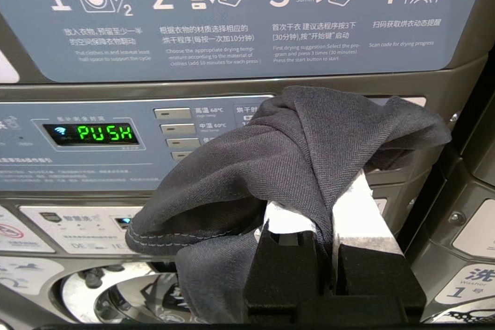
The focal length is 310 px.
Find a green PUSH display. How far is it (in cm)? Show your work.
Position in the image: (104, 133)
Endpoints: (48, 134), (134, 133)
Size in the image = sqrt((134 - 48)^2 + (134 - 133)^2) = 86 px
Actual size ≈ 6.9 cm
Depth = focal length * actual size / size in the image = 310 * 6.9 / 86 = 24.9 cm
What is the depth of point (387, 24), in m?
0.190
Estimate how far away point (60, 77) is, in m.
0.204
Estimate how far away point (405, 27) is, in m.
0.193
